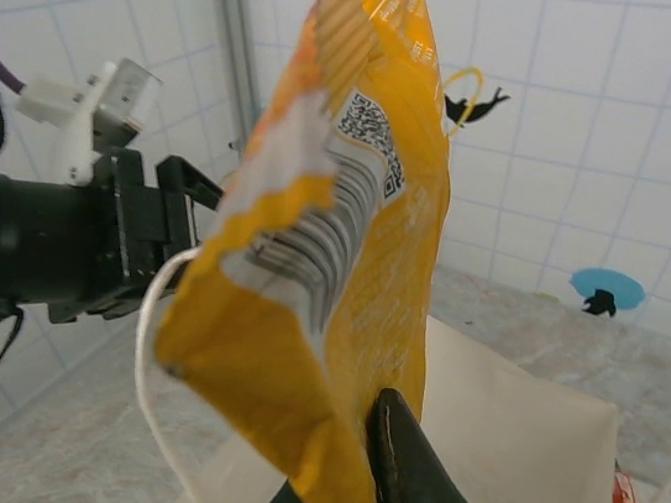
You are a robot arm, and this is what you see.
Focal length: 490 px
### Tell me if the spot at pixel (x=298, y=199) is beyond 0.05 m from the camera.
yes

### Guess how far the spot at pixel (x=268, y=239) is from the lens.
0.07 m

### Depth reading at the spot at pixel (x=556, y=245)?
0.63 m

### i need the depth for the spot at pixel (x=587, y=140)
0.54 m

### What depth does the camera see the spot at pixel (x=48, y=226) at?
0.21 m

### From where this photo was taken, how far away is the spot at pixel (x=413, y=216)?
0.10 m

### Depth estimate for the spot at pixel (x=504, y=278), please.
0.70 m

